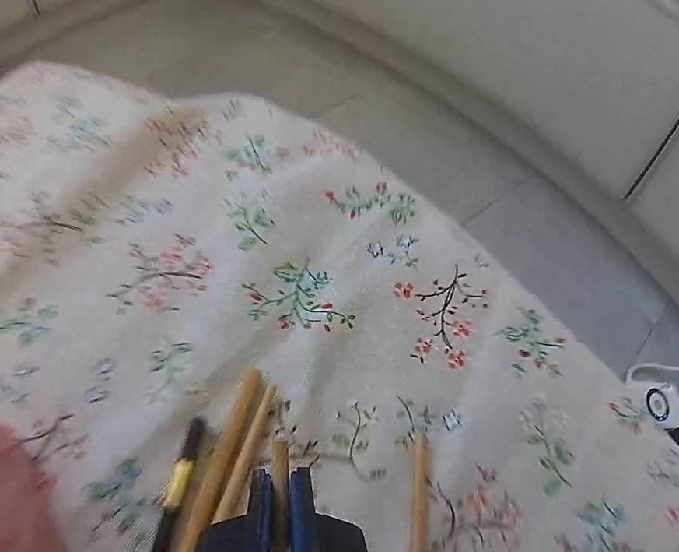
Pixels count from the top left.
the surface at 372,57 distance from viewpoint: 886 mm
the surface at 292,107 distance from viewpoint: 769 mm
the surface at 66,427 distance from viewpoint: 193 mm
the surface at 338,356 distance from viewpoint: 229 mm
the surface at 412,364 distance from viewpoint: 231 mm
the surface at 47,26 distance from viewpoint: 873 mm
